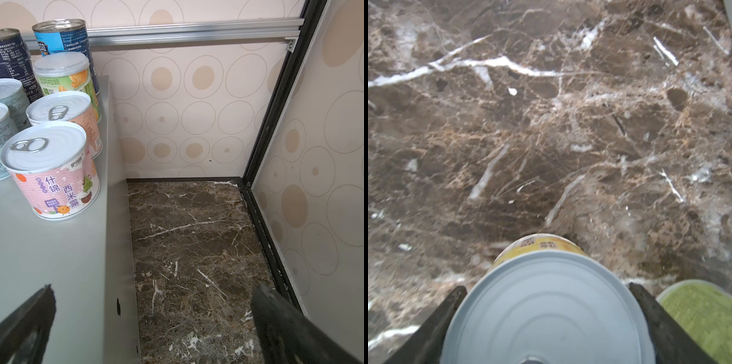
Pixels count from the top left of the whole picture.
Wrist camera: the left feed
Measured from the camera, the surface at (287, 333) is 7 cm away.
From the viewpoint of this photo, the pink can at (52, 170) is 15 cm away.
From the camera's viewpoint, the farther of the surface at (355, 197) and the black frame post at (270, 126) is the black frame post at (270, 126).
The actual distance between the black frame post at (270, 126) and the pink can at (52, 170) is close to 63 cm.
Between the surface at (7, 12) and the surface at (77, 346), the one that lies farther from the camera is the surface at (7, 12).
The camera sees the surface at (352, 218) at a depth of 41 cm.
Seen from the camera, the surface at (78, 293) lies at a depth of 15 cm.
